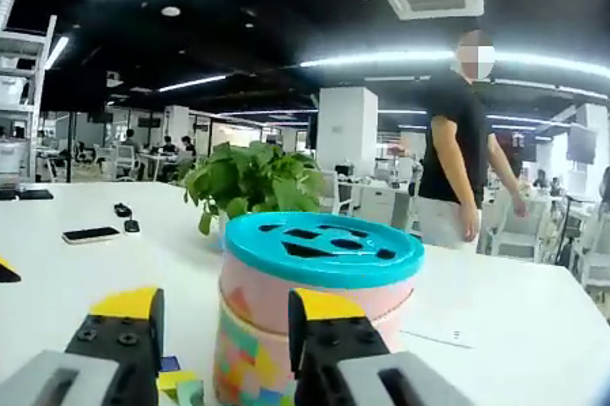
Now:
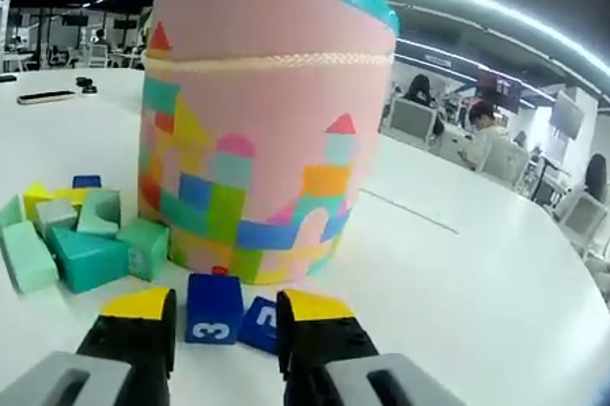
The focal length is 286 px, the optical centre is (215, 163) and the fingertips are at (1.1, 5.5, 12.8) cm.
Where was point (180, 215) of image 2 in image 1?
[255, 403]
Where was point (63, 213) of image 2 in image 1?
[166, 405]
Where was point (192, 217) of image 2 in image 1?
[265, 405]
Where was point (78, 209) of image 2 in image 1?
[174, 399]
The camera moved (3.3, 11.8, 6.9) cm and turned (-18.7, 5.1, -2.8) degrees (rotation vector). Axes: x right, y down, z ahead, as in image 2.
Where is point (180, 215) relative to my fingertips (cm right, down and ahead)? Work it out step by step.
Match in image 1: (255, 403)
Lens distortion: too large to triangulate
Depth ≈ 18.5 cm
Right of the camera = (x − centre x) × depth ÷ focal length = (180 − 215) × 18.5 ÷ 286 = -2.3 cm
Down from the camera = (y − centre y) × depth ÷ focal length = (215 − 163) × 18.5 ÷ 286 = 3.4 cm
From the fingertips = (right, down, depth) − fingertips = (-2.3, 3.4, 18.5) − (1.1, 5.5, 12.8) = (-3.4, -2.1, 5.7) cm
Would the fingertips close on that exact spot? no
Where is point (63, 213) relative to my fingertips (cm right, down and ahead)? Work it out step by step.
Match in image 1: (166, 405)
Lens distortion: significant, but it mostly cancels in the depth
Without the rotation = (166, 405) rotated by (18.7, -5.1, 2.8) degrees = (143, 276)
Parallax in x = 143 − 63 = 80 px
Pixels from centre = 143 − 215 = -72 px
Depth = (focal length × move right − pixels from centre × move ahead) ÷ parallax = (286 × 3.3 − (-72) × 6.9) ÷ 80 = (943.8 − (-496.8)) ÷ 80 = 1440.6 ÷ 80 = 18.0 cm
Right of the camera ≈ -10.8 cm
Down from the camera ≈ 3.6 cm
From the fingertips = (right, down, depth) − fingertips = (-10.8, 3.6, 18.0) − (1.1, 5.5, 12.8) = (-11.9, -1.9, 5.2) cm
Would the fingertips close on that exact spot? no
